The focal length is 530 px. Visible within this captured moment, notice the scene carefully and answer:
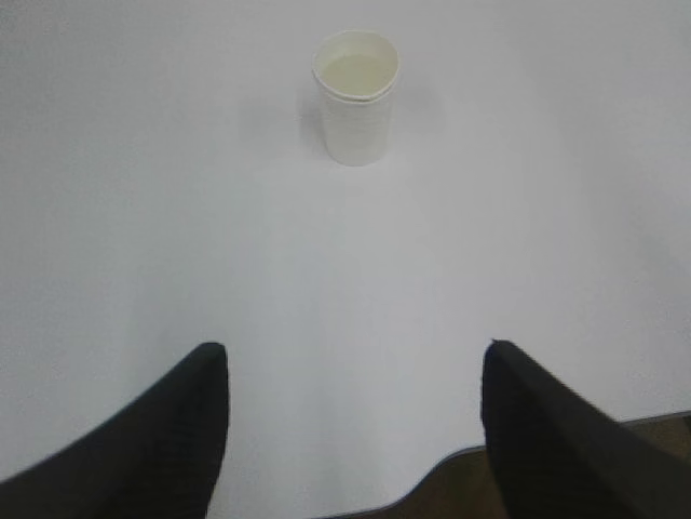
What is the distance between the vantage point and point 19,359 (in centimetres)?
29.8

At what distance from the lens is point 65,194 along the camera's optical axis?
1.205 feet

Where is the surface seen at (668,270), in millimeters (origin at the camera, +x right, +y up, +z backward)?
(198, -18, -328)

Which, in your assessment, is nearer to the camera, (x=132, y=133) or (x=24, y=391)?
(x=24, y=391)

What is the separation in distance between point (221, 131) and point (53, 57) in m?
0.18

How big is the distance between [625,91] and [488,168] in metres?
0.14

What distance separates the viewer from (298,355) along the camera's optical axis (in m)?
0.30

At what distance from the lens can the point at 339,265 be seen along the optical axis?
13.10 inches

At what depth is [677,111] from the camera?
0.41 m

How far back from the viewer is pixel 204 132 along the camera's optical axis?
0.40 meters

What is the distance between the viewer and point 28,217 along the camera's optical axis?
35.6 cm

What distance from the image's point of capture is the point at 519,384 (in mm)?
96

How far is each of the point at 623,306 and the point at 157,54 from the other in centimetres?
40.5

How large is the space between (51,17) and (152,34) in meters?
0.10

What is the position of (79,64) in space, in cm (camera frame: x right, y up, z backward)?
(-22.2, 14.8, -44.8)

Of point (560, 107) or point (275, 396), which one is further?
point (560, 107)

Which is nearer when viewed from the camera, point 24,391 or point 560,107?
point 24,391
